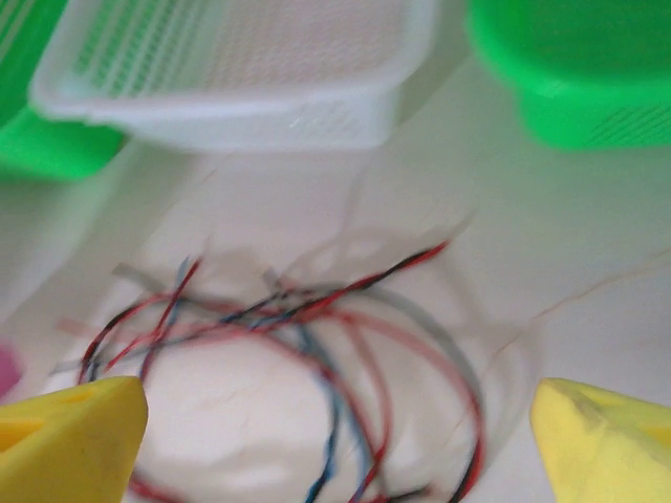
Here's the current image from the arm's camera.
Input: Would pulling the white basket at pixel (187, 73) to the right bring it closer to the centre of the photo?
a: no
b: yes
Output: b
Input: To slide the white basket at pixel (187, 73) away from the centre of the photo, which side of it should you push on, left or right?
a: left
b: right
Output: b
